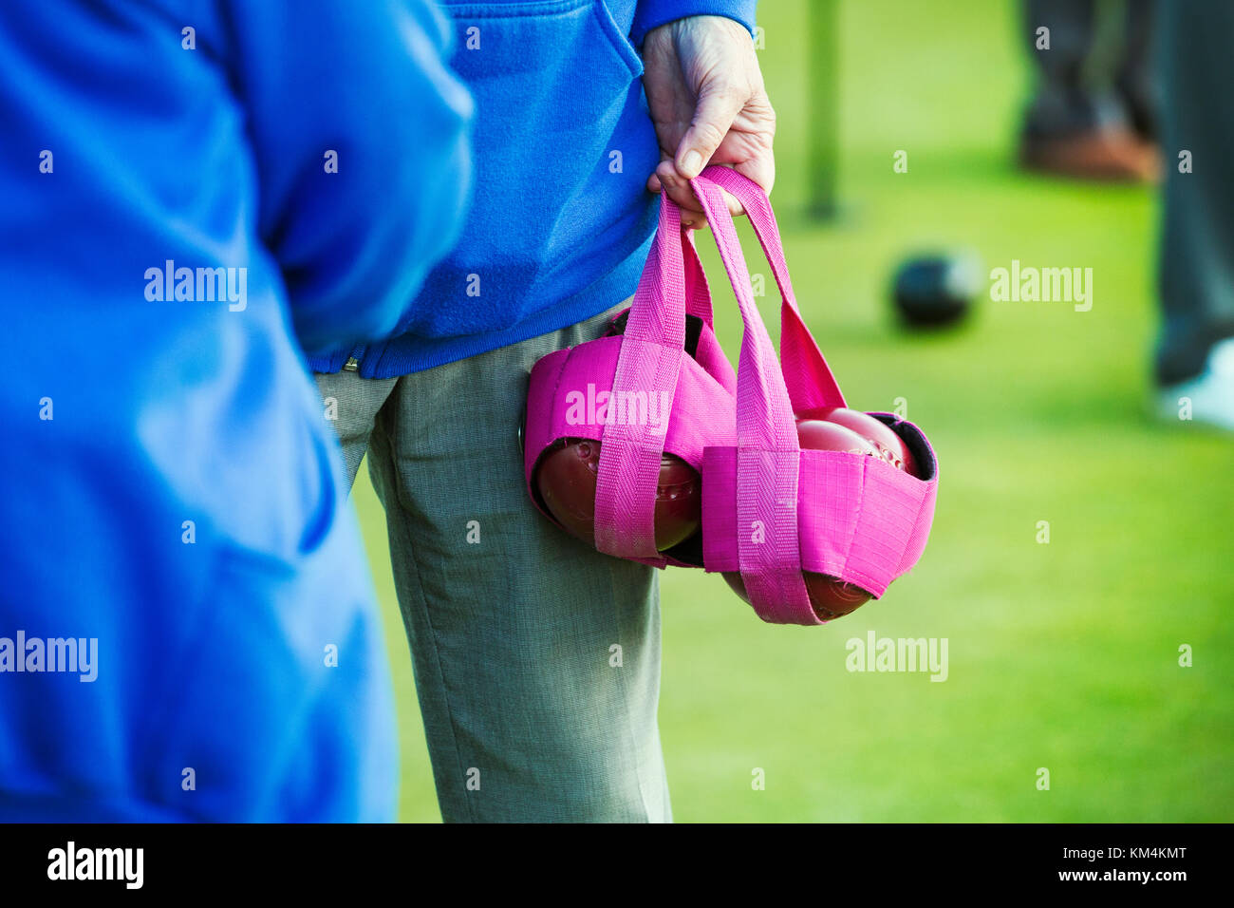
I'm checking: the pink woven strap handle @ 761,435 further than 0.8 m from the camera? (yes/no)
Yes

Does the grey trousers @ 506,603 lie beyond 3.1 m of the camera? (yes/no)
No

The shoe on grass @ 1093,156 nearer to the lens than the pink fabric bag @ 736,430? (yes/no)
No

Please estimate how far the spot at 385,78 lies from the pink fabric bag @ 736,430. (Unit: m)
0.47 m

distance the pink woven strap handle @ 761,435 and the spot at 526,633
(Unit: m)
0.22 m

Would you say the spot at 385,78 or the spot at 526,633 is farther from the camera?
The spot at 526,633

